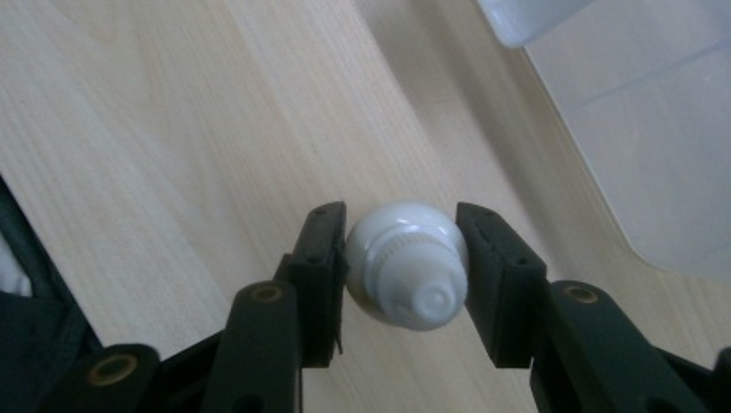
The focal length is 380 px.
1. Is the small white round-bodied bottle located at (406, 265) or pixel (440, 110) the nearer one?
The small white round-bodied bottle located at (406, 265)
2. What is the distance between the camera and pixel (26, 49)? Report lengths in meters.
~0.147 m
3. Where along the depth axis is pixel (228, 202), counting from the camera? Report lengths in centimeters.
~15.4 cm
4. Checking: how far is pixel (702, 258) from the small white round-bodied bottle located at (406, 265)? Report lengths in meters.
~0.177 m
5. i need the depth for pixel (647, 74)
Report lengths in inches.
~6.7 in
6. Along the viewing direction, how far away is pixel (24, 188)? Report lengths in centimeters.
~14.7 cm
